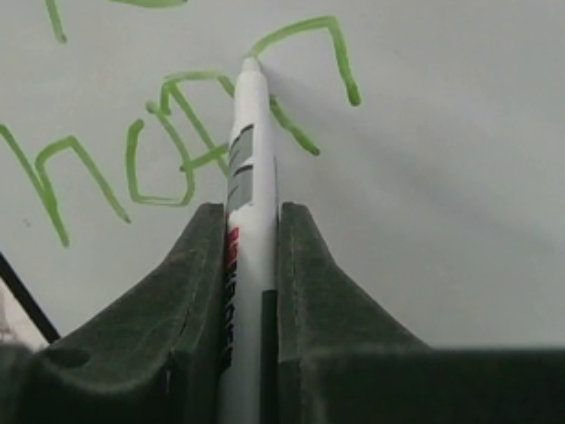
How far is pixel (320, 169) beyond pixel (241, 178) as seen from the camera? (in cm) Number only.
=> 3.7
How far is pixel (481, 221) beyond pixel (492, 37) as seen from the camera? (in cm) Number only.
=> 3.4
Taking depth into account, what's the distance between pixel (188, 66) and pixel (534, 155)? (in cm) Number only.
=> 8.4
